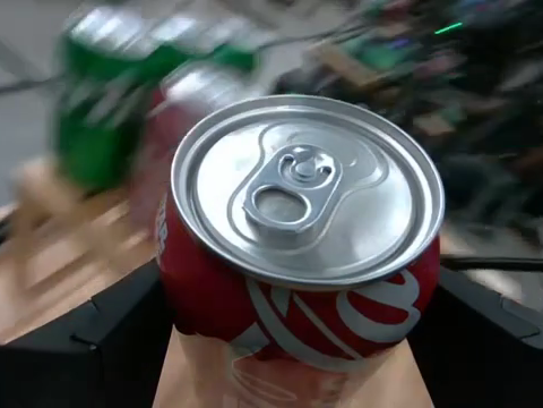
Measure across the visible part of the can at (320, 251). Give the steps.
Actual span ≈ 5.9 cm
Endpoints: (157, 251), (438, 251)
Apparent span = 438 − 157 = 281 px
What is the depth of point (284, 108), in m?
0.088
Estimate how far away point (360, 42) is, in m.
1.883
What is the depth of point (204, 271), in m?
0.069
